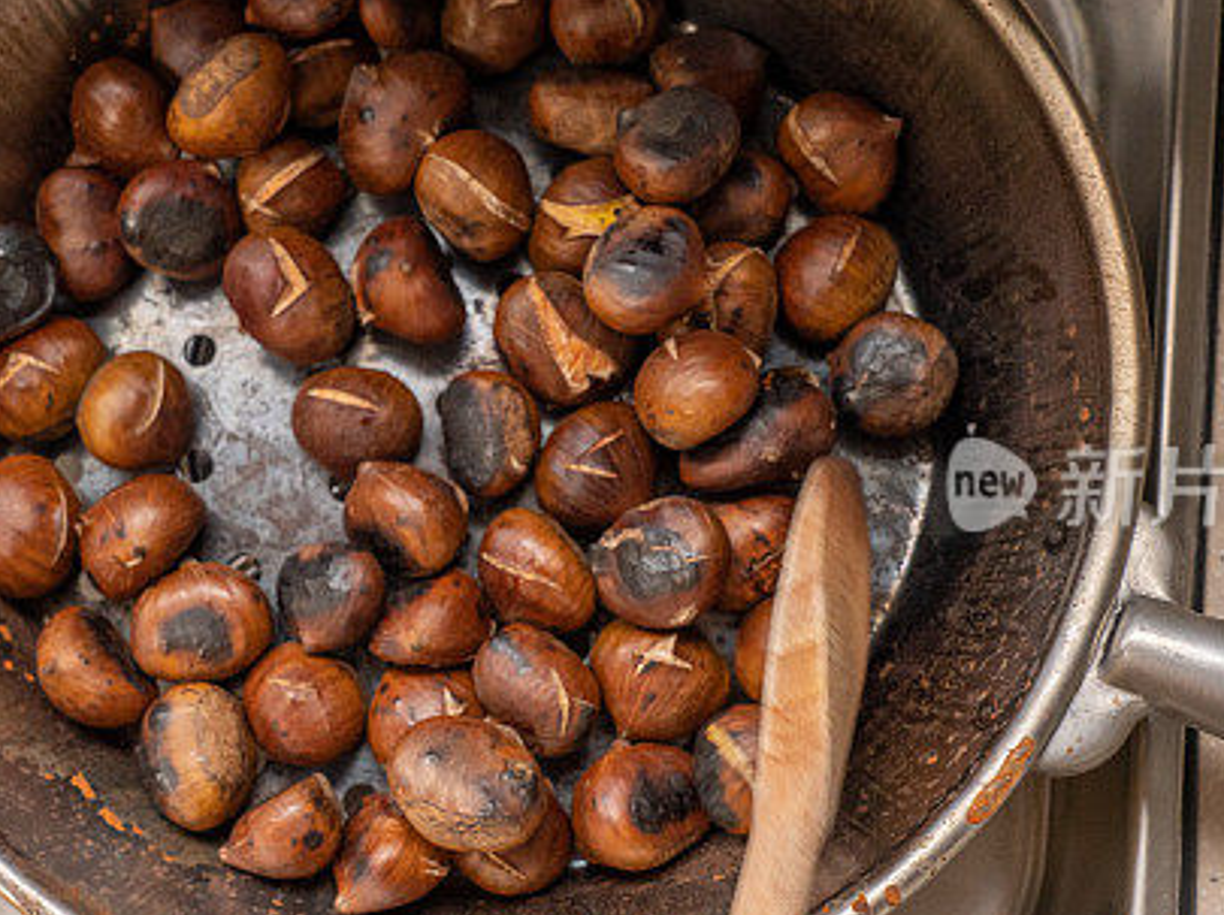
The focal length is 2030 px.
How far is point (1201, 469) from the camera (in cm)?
45.3
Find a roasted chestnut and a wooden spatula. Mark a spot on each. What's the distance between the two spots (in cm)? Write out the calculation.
Roasted chestnut: pixel (766, 439), depth ≈ 44.8 cm
Wooden spatula: pixel (805, 705), depth ≈ 38.4 cm
Gap in the image plane ≈ 5.2 cm
Depth gap = 44.8 - 38.4 = 6.4 cm
Distance = √(gap in the image plane² + depth gap²) = √(5.2² + 6.4²) = 8.2 cm
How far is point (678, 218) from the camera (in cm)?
44.8
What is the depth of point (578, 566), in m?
0.45
